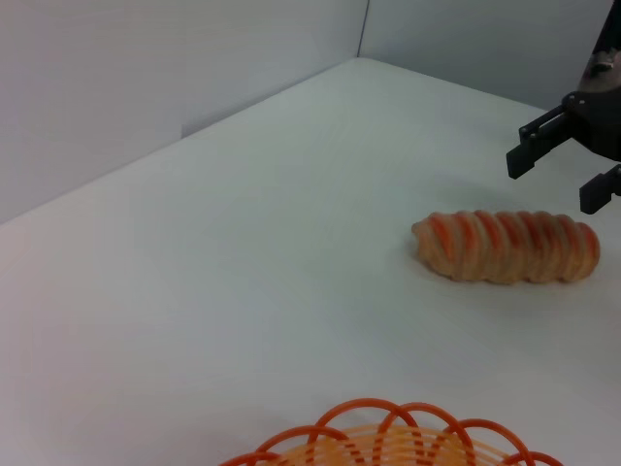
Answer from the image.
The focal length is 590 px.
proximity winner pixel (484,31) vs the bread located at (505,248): The bread located at (505,248)
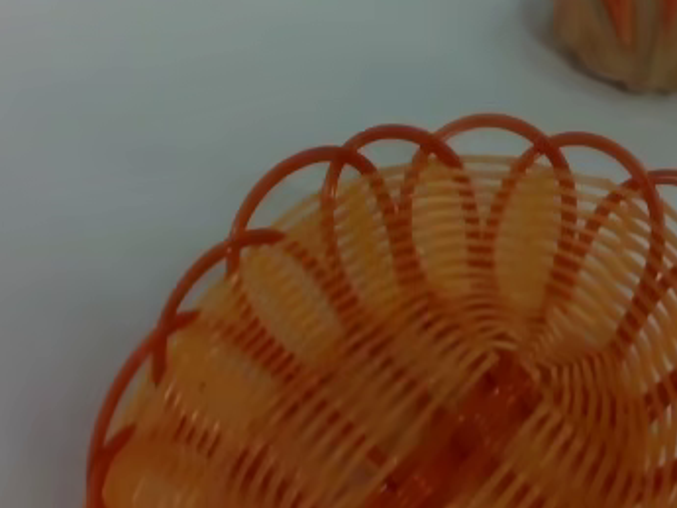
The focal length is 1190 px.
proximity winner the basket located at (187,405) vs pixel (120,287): The basket located at (187,405)
